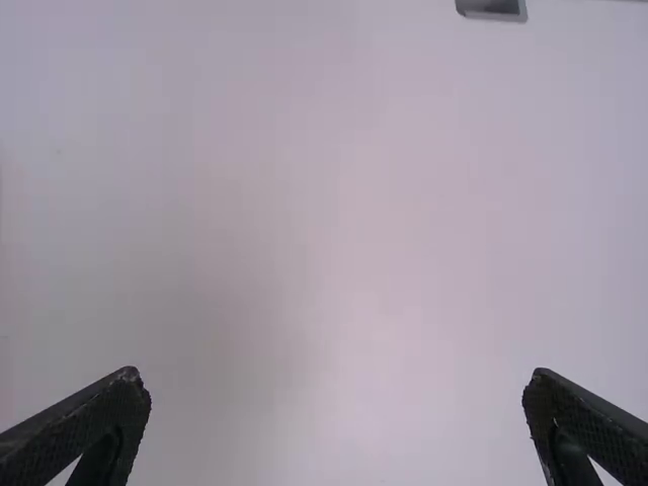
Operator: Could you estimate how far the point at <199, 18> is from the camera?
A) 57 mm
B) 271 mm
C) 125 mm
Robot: B
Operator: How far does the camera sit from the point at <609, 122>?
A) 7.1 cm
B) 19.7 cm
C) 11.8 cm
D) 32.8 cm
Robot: D
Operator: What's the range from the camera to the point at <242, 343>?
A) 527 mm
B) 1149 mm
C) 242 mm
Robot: C
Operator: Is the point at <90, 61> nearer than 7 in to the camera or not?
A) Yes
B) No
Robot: B
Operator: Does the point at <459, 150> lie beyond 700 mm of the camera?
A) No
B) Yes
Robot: A
